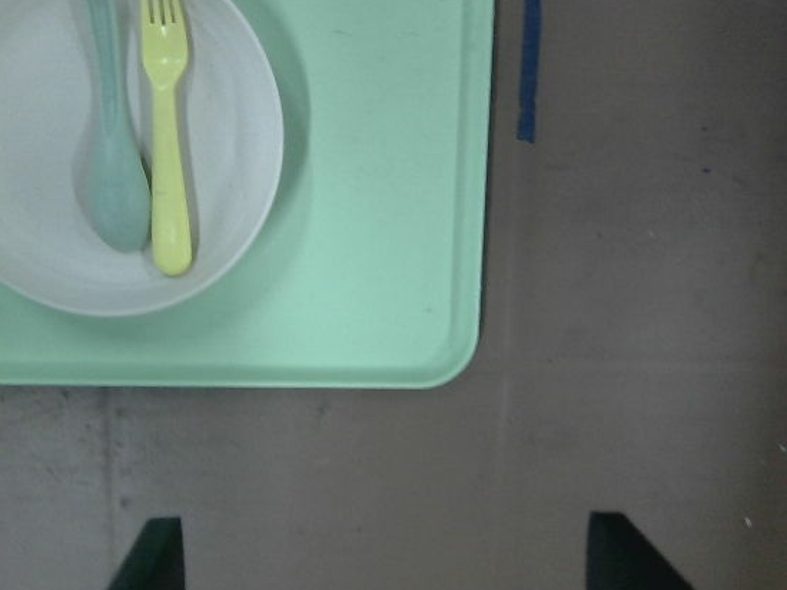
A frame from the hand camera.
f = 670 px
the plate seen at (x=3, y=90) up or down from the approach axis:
up
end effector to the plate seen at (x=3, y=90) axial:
9.1 inches
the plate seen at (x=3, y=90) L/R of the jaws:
left
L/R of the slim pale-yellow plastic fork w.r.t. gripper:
left
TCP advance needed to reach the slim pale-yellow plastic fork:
8.9 inches
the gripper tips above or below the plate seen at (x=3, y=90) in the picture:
below
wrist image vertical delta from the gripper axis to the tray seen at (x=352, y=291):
1.2 inches up
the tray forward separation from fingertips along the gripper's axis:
9.7 inches
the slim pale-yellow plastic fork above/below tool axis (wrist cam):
6.8 inches up
